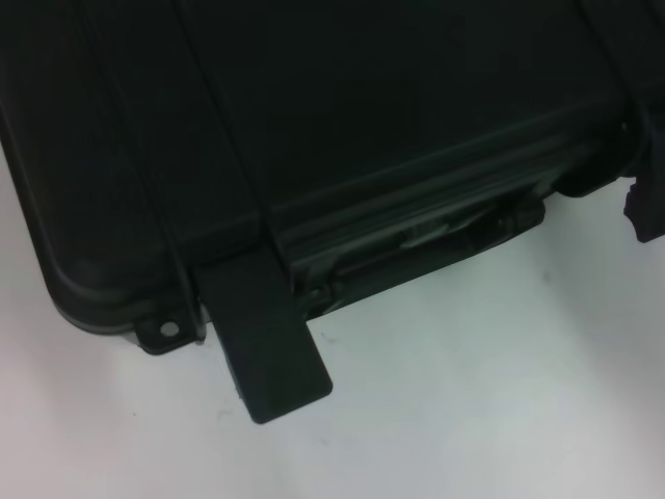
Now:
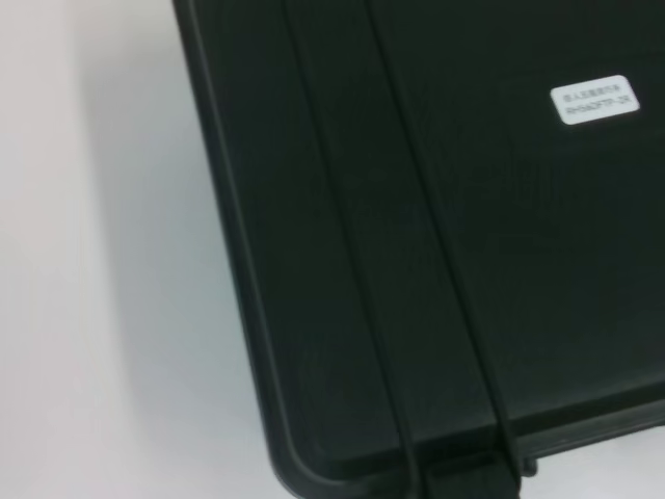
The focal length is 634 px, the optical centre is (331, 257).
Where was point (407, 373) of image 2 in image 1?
[174, 185]
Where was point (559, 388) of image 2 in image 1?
[323, 182]
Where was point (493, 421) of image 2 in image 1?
[256, 216]
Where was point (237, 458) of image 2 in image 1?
[70, 353]
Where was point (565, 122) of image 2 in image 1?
out of view
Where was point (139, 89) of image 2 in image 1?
out of view
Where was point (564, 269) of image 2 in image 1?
[323, 78]
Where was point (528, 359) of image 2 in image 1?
[291, 159]
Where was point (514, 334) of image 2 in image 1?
[277, 139]
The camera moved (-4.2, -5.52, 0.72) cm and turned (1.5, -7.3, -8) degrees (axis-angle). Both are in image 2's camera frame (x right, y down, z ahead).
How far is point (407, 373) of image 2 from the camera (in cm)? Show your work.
In image 1: (174, 185)
Lens distortion: small
With the camera's turn undone = (174, 185) rotated by (-1.5, 7.3, 8) degrees = (268, 188)
Parallax in y = 188 − 373 = -185 px
Pixels from centre = 188 − 257 = -69 px
Depth = (focal length × move down − pixels from centre × move ahead) ÷ parallax = (634 × (-5.52) − (-69) × 0.72) ÷ (-185) = (-3499.68 − (-49.68)) ÷ (-185) = -3450 ÷ (-185) = 18.6 cm
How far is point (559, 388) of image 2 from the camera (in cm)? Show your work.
In image 1: (323, 182)
Lens distortion: small
With the camera's turn undone = (323, 182) rotated by (-1.5, 7.3, 8) degrees = (413, 204)
Parallax in y = 204 − 388 = -184 px
Pixels from centre = 204 − 257 = -53 px
Depth = (focal length × move down − pixels from centre × move ahead) ÷ parallax = (634 × (-5.52) − (-53) × 0.72) ÷ (-184) = (-3499.68 − (-38.16)) ÷ (-184) = -3461.52 ÷ (-184) = 18.8 cm
